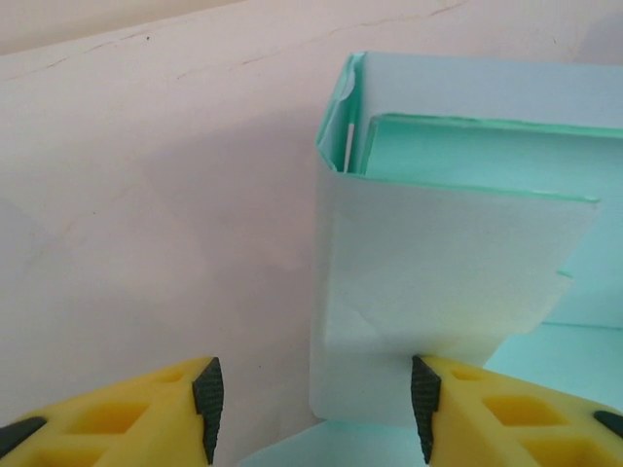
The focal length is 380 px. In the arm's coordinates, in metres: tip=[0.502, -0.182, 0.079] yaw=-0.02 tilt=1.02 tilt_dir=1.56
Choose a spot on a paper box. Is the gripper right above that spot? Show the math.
Paper box: at (472, 226)
Spot straight below the gripper: (320, 397)
Gap right in the picture ≈ 0.027 m
Gap up in the picture ≈ 0.015 m
Picture right, in the arm's axes = (cos(yaw), sin(yaw)) = (cos(-0.02), sin(-0.02)) = (1.000, -0.020)
Picture up, in the arm's axes = (-sin(yaw), cos(yaw)) = (0.020, 1.000)
Move = gap right × picture right + gap up × picture up = 0.027 × (1.000, -0.020) + 0.015 × (0.020, 1.000) = (0.027, 0.014) m
New position = tip + move = (0.502, -0.182) + (0.027, 0.014) = (0.529, -0.168) m
Length of the move = √(0.027² + 0.014²) = 0.030 m
Lined up (within 0.02 m)? 0.030 ≥ 0.02, so no
